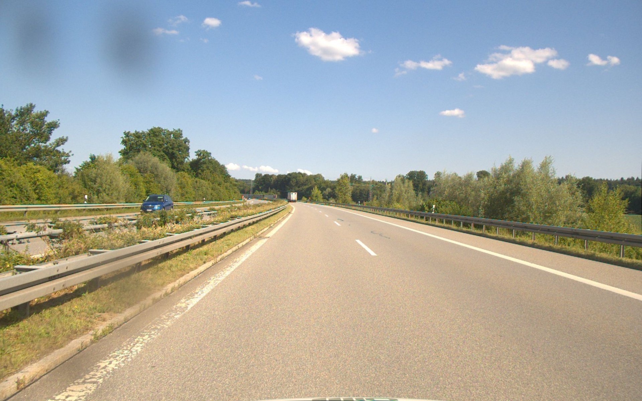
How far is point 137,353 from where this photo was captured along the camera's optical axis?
537 cm

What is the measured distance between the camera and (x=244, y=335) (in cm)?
608

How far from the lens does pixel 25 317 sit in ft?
19.5

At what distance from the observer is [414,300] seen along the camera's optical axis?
845 centimetres

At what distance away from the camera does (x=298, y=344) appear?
5757 mm

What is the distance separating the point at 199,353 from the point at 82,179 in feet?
158

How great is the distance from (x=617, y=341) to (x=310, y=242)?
14362 mm

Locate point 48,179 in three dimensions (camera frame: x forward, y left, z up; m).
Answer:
(41.45, 21.28, 1.28)

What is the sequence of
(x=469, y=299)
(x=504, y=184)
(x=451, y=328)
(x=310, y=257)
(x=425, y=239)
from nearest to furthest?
(x=451, y=328) < (x=469, y=299) < (x=310, y=257) < (x=425, y=239) < (x=504, y=184)

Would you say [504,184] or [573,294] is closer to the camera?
[573,294]

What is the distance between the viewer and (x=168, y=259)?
11888 mm

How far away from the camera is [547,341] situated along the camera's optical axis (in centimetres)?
601

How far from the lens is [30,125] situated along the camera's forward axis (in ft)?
203

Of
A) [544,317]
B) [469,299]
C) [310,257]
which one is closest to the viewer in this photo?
[544,317]

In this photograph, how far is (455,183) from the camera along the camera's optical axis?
53773 mm

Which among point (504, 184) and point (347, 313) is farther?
point (504, 184)

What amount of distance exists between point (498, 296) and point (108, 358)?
6050 mm

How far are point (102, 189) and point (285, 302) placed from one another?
44161 mm

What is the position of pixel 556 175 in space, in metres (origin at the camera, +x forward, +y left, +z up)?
(39.15, -16.70, 1.47)

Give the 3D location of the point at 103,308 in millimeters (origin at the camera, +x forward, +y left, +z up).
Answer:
(6725, 2781, -1327)

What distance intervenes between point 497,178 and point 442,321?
36237mm

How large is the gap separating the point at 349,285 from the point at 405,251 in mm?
6950
